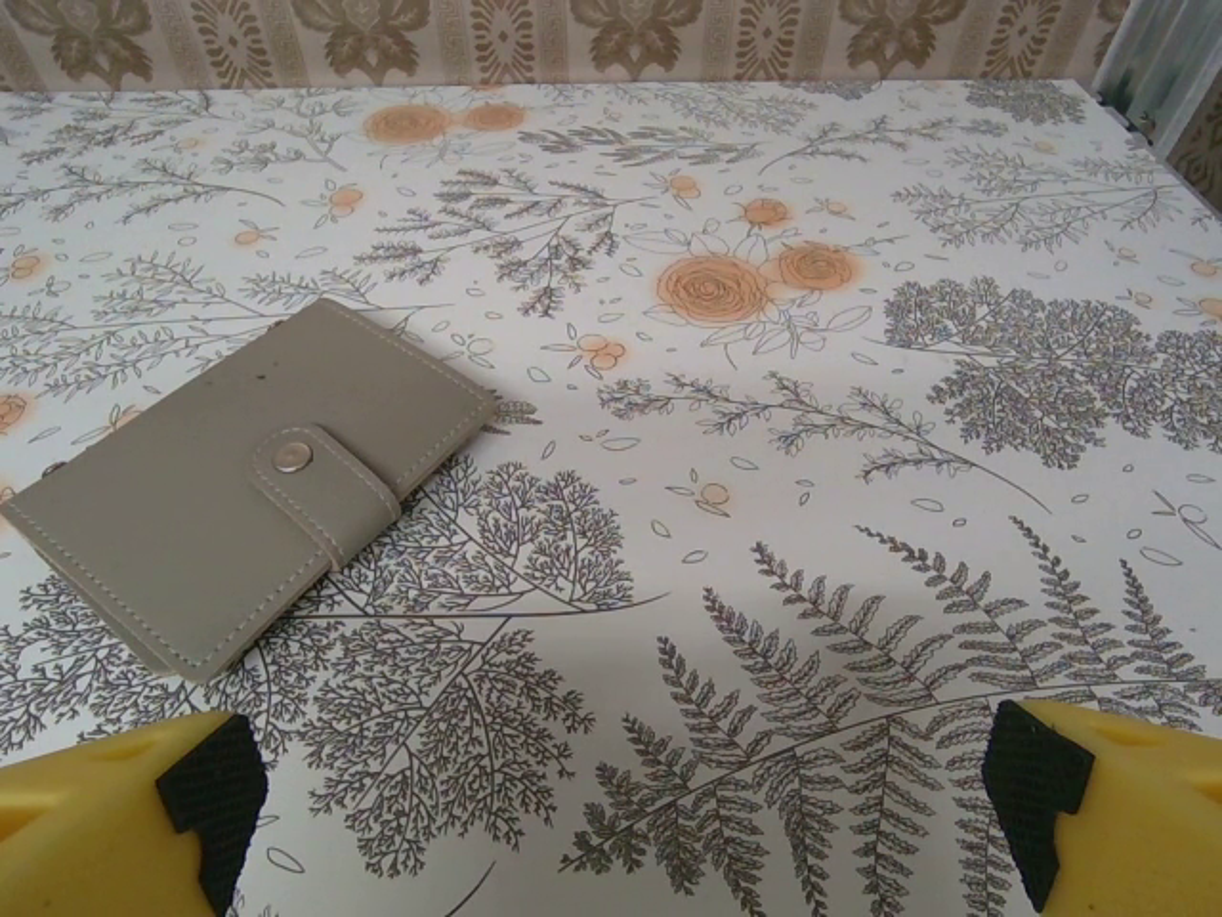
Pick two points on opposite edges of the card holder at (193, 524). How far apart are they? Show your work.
Real span ≈ 10.6 cm
Opposite edges: (91, 606), (400, 338)
Span in pixels = √((400 − 91)² + (606 − 338)²) = 409 px
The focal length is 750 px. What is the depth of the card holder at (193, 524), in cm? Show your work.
Distance from the camera = focal length × real span ÷ span in pixels = 750 × 10.6 ÷ 409 = 19.4 cm
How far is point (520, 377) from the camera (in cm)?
23.9
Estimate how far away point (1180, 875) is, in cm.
6.4
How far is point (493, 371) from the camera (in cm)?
24.0
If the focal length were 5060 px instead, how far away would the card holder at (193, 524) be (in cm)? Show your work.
Distance from the camera = focal length × real span ÷ span in pixels = 5060 × 10.6 ÷ 409 = 131.1 cm
